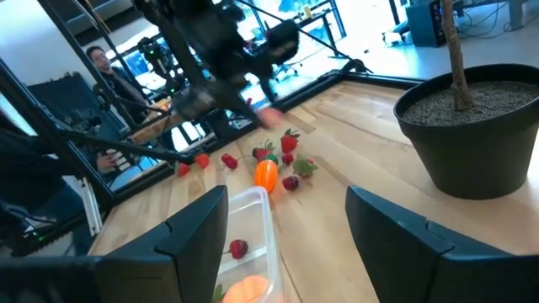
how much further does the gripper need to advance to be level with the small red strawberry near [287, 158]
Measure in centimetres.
36.6 cm.
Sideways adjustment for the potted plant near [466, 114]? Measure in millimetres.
172 mm to the right.
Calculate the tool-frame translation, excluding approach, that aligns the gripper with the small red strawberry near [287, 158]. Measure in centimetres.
2.3 cm to the right, 13.1 cm down.
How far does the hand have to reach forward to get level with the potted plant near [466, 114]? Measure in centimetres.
15.1 cm.
